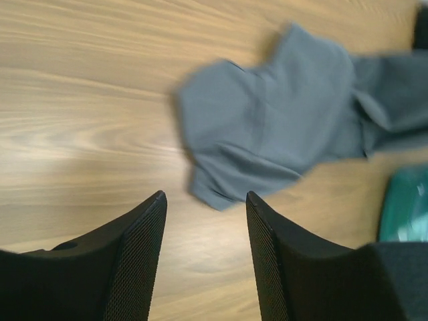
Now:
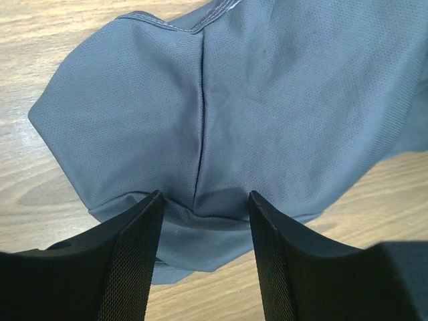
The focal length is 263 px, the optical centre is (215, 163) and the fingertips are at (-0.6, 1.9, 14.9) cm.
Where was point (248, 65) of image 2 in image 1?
[277, 93]
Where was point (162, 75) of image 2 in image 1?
[239, 89]
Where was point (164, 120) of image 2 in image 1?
[239, 110]
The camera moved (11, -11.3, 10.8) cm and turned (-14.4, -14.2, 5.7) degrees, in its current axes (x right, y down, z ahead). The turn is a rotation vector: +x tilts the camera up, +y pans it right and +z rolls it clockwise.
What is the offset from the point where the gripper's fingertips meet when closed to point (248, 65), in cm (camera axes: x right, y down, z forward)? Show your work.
In image 1: (277, 93)
Lens distortion: small
Corrected for the turn = (277, 93) rotated by (14.4, 14.2, -5.7) degrees = (351, -8)
Shift in x = 351 − 248 = 103 px
Pixels from centre = 351 − 215 = 136 px
Depth = (focal length × move right − pixels from centre × move ahead) / shift = (263 × 11 − 136 × 10.8) / 103 = (2893 − 1468.8) / 103 = 1424.2 / 103 = 13.8 cm
Right of the camera = (x − centre x) × depth / focal length = (248 − 215) × 13.8 / 263 = 1.7 cm
Down from the camera = (y − centre y) × depth / focal length = (65 − 163) × 13.8 / 263 = -5.1 cm
From the fingertips = (right, down, depth) − fingertips = (1.7, -5.1, 13.8) − (-0.6, 1.9, 14.9) = (2.3, -7.0, -1.1) cm
Between the fingers? no
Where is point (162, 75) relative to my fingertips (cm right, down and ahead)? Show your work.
In image 1: (239, 89)
Lens distortion: small
Corrected for the turn = (239, 89) rotated by (14.4, 14.2, -5.7) degrees = (302, -3)
Shift in x = 302 − 162 = 140 px
Pixels from centre = 302 − 215 = 87 px
Depth = (focal length × move right − pixels from centre × move ahead) / shift = (263 × 11 − 87 × 10.8) / 140 = (2893 − 939.6) / 140 = 1953.4 / 140 = 14.0 cm
Right of the camera = (x − centre x) × depth / focal length = (162 − 215) × 14.0 / 263 = -2.8 cm
Down from the camera = (y − centre y) × depth / focal length = (75 − 163) × 14.0 / 263 = -4.7 cm
From the fingertips = (right, down, depth) − fingertips = (-2.8, -4.7, 14.0) − (-0.6, 1.9, 14.9) = (-2.2, -6.6, -0.9) cm
Between the fingers? no
